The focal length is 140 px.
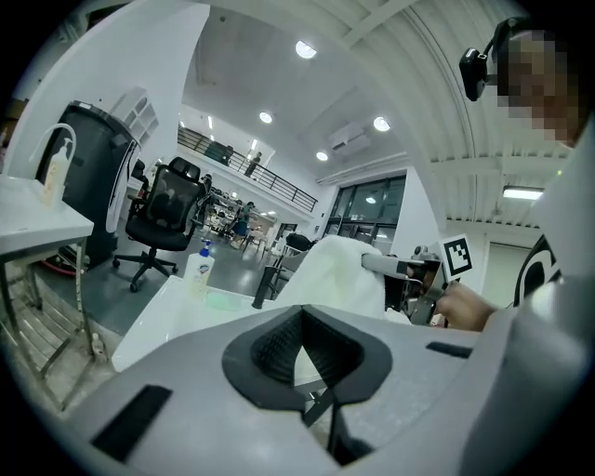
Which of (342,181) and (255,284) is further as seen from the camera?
(342,181)

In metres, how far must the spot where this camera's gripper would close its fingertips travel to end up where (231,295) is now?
0.514

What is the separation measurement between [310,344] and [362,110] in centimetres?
599.6

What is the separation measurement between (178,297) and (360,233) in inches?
216.94

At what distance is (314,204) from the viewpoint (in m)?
7.836

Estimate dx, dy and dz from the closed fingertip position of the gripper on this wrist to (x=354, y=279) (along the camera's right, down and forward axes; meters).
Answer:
(0.073, 0.011, 0.082)

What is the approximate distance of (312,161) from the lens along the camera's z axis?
6.895m

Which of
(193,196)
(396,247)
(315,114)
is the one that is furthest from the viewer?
(315,114)

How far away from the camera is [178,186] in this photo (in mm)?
1140

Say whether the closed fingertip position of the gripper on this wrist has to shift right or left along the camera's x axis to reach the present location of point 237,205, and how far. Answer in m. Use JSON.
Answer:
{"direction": "left", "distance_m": 2.639}

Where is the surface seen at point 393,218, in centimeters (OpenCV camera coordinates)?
(316.5, -57.7, 415.6)

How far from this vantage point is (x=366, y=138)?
13.959 ft

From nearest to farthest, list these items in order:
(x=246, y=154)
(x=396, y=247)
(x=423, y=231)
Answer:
(x=423, y=231) < (x=396, y=247) < (x=246, y=154)

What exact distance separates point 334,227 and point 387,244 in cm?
276.9

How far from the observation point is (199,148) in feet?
15.625

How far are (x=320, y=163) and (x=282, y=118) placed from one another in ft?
9.431

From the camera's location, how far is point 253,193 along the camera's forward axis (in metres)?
6.380

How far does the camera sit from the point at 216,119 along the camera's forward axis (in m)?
4.694

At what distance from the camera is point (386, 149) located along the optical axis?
4401 mm

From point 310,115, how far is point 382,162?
3368mm

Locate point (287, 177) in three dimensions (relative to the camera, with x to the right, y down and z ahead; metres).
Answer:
(-0.558, -3.015, 6.957)

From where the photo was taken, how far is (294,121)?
5083mm

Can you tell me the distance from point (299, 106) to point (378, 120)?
9.934ft

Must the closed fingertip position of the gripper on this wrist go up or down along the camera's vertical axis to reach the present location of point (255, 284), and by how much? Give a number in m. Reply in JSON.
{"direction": "down", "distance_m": 0.724}

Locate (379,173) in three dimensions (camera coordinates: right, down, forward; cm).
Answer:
(314.2, -240.3, 476.1)

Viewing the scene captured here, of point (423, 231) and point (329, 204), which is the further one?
point (329, 204)

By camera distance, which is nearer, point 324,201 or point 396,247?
point 396,247
